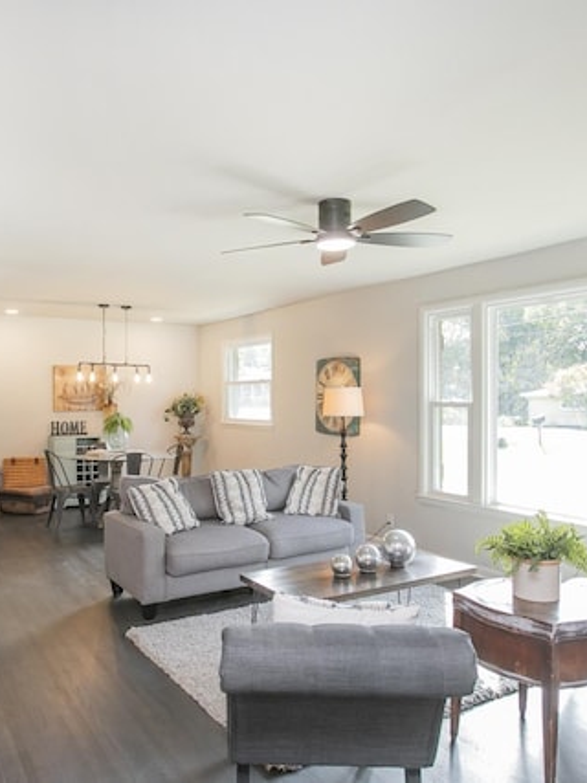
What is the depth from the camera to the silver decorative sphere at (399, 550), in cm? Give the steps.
Edge pixels: (399, 528), (399, 568)
Physical size across the view ≈ 24.2 cm
Apparent size = 568 - 528 = 40 px
Focal length ≈ 620 px
Distance = focal length × physical size / apparent size = 620 × 24.2 / 40 = 375.1 cm
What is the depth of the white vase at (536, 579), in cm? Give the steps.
Edge pixels: (511, 582), (561, 582)
Physical size across the view ≈ 21.3 cm
Apparent size = 561 - 511 = 50 px
Distance = focal length × physical size / apparent size = 620 × 21.3 / 50 = 264.1 cm
